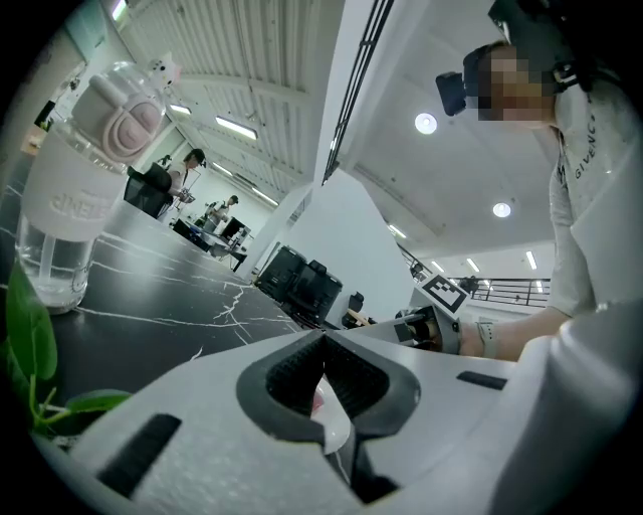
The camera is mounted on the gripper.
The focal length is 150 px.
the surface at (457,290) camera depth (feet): 0.5
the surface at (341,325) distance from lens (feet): 9.9
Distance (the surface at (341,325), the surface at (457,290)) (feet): 10.4
